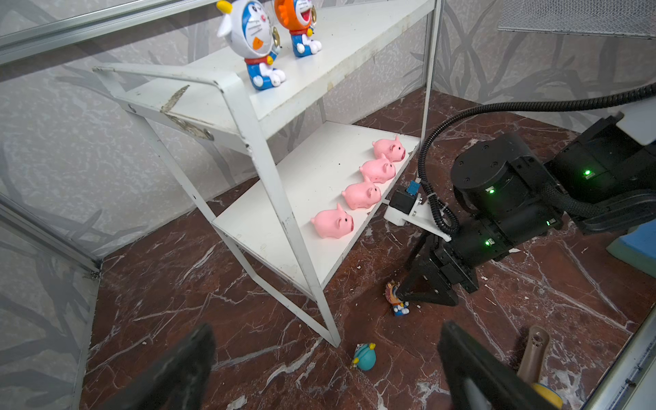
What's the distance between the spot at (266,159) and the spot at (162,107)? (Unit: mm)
104 mm.
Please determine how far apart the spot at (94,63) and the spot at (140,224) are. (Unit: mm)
356 mm.
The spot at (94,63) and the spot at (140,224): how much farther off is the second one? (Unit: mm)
183 mm.
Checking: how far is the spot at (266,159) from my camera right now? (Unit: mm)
127 mm.
